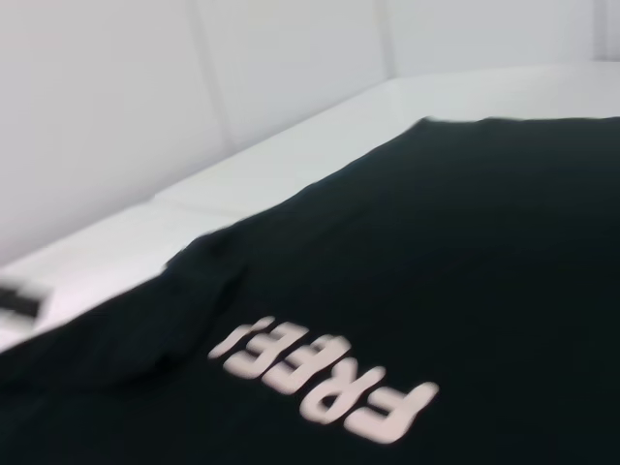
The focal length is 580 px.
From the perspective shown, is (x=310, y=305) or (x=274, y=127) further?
(x=274, y=127)

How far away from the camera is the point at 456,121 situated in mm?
793

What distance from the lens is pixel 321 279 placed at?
0.48 metres

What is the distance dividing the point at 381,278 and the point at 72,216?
1.806ft

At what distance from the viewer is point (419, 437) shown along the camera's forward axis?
0.30 m

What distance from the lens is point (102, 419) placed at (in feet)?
1.26

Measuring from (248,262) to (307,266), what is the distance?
2.75 inches

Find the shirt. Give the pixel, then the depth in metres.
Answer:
[465, 252], 0.466 metres

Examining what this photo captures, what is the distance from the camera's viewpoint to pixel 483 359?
34.2 centimetres

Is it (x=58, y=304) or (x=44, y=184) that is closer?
(x=58, y=304)

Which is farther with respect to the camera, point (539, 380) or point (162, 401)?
point (162, 401)

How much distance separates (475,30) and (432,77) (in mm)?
115

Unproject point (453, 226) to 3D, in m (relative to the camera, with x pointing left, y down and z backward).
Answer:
(-0.121, -0.007, -0.513)

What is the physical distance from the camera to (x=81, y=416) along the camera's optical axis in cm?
39.5

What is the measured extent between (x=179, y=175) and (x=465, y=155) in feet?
1.53

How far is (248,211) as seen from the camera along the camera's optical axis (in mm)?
688

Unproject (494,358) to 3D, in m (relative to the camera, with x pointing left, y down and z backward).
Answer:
(-0.103, 0.072, -0.341)

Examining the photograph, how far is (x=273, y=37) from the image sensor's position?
998 millimetres
